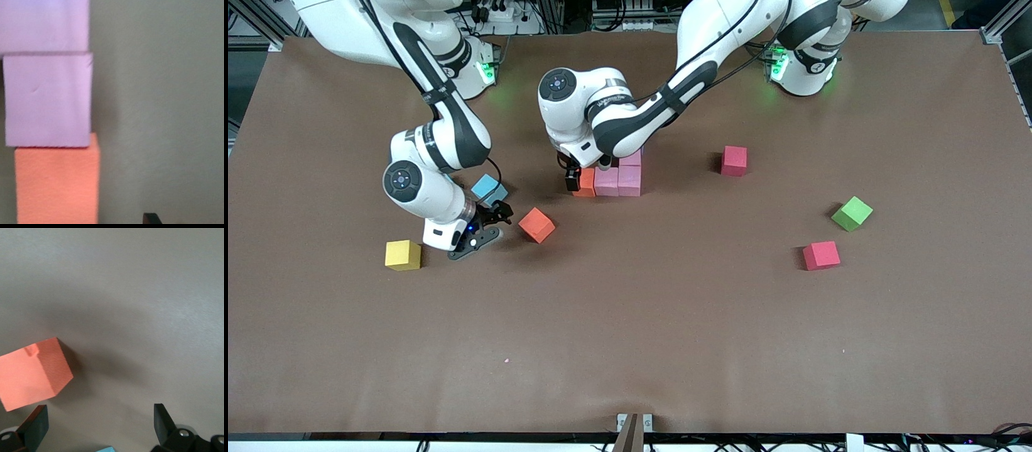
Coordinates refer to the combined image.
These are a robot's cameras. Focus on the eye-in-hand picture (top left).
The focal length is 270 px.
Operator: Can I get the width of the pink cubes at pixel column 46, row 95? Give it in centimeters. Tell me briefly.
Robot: Probably around 5.8 centimetres.
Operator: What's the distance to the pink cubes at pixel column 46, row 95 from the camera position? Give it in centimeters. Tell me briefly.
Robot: It's 17.8 centimetres away.
